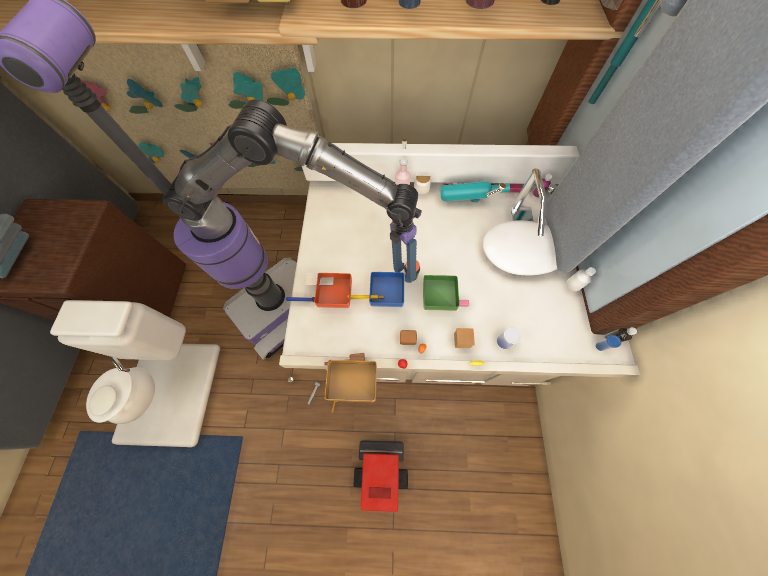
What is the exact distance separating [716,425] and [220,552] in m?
2.307

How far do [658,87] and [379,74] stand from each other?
51.73 inches

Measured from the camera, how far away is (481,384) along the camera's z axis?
2019 millimetres

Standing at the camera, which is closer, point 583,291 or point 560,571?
point 583,291

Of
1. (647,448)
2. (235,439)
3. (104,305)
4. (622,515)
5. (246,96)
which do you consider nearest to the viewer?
(647,448)

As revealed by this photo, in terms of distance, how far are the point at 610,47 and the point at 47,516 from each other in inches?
142.43

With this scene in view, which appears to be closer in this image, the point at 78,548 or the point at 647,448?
the point at 647,448

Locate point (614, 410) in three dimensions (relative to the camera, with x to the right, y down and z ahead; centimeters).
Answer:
(98.3, 52.2, 135.1)

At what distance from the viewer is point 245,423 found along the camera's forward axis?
2.025 m

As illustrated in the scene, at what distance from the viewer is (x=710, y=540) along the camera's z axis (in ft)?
3.083

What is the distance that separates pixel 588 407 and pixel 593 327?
1.643 feet

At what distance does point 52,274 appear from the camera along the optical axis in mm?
1595

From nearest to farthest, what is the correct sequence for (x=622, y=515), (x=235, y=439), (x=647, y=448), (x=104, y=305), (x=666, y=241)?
(x=666, y=241) → (x=647, y=448) → (x=622, y=515) → (x=104, y=305) → (x=235, y=439)

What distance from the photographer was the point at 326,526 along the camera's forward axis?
5.911 ft

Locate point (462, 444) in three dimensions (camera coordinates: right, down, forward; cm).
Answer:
(48.6, 96.8, 196.1)

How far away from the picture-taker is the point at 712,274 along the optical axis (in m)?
0.813

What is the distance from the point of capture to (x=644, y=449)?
1189mm

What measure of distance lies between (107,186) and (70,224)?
0.785 metres

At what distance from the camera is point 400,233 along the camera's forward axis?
1.029m

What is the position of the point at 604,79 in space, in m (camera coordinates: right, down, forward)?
(0.837, -0.792, 1.204)

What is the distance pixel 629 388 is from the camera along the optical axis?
1270 mm

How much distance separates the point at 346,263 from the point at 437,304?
0.451 metres

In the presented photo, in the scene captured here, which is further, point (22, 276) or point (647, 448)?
point (22, 276)
